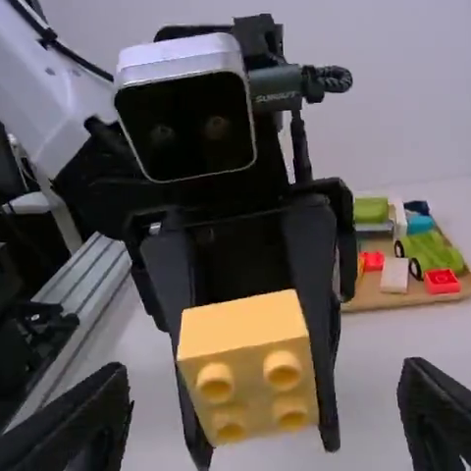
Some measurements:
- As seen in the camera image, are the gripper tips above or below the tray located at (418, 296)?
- The gripper tips appear below the tray located at (418, 296) in the camera image.
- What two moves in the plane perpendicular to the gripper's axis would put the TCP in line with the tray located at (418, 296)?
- Shift 18.4 cm right and 19.0 cm down.
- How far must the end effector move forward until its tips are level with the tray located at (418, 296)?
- About 31.6 cm along the axis.
